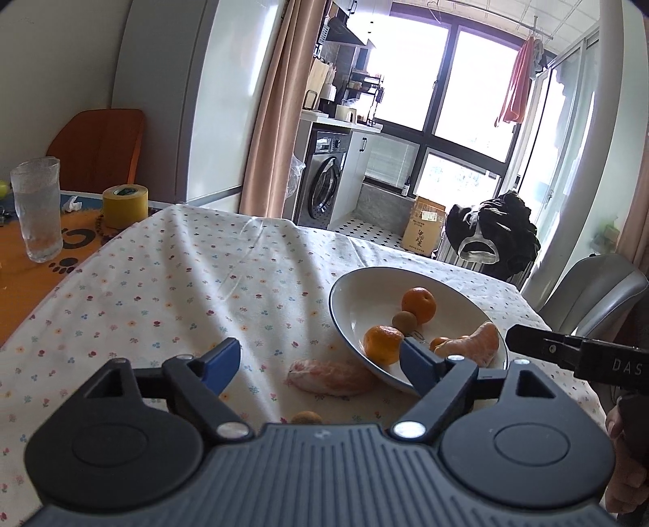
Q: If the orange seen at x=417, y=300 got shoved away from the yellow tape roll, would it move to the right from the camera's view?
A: yes
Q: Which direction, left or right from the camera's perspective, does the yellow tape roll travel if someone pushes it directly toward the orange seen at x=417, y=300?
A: right
